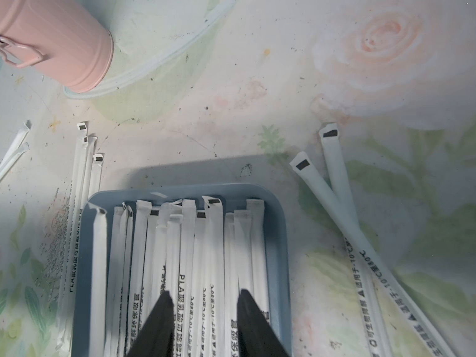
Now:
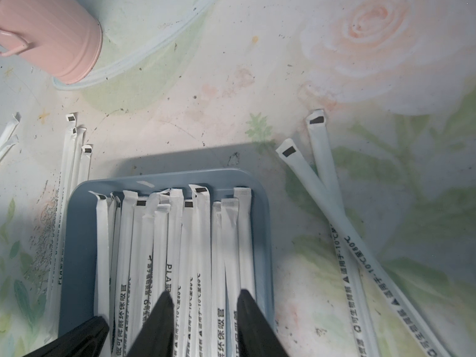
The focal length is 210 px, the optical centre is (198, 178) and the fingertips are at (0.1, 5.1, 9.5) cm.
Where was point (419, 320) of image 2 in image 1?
[436, 336]
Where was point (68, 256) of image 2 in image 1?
[80, 264]
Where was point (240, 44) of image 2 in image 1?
[252, 56]
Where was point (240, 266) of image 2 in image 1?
[253, 277]
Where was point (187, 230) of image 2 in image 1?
[200, 240]
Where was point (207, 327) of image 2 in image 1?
[221, 338]
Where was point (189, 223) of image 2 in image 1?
[201, 233]
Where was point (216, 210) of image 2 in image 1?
[229, 221]
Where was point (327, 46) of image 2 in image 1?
[340, 60]
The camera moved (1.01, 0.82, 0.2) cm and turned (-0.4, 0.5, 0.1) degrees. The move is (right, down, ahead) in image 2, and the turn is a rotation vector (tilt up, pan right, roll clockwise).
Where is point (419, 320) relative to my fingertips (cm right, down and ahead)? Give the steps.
Same point in image 1: (436, 336)
Lens distortion: small
With the camera's turn undone = (436, 336) rotated by (0.4, -0.5, -0.1) degrees = (431, 332)
Shift in x = 431 - 419 = 12 px
Pixels from centre = 431 - 198 = 233 px
Depth = (focal length * move right - pixels from centre * move ahead) / shift = (210 * 1.01 - 233 * 0.2) / 12 = (212.1 - 46.6) / 12 = 165.5 / 12 = 13.8 cm
Right of the camera ≈ 14.6 cm
Down from the camera ≈ 8.7 cm
From the fingertips = (right, down, depth) - fingertips = (14.6, 8.7, 13.8) - (0.1, 5.1, 9.5) = (14.5, 3.6, 4.3) cm
Is that point where the fingertips would close? no
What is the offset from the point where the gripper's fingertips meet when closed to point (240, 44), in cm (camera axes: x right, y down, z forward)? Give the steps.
Same point in image 1: (252, 56)
Lens distortion: small
With the camera's turn undone = (252, 56) rotated by (0.4, -0.5, -0.1) degrees = (250, 54)
Shift in x = 250 - 240 = 10 px
Pixels from centre = 250 - 198 = 52 px
Depth = (focal length * move right - pixels from centre * move ahead) / shift = (210 * 1.01 - 52 * 0.2) / 10 = (212.1 - 10.4) / 10 = 201.7 / 10 = 20.2 cm
Right of the camera ≈ 4.0 cm
Down from the camera ≈ -12.0 cm
From the fingertips = (right, down, depth) - fingertips = (4.0, -12.0, 20.2) - (0.1, 5.1, 9.5) = (3.9, -17.1, 10.7) cm
Is that point where the fingertips would close? no
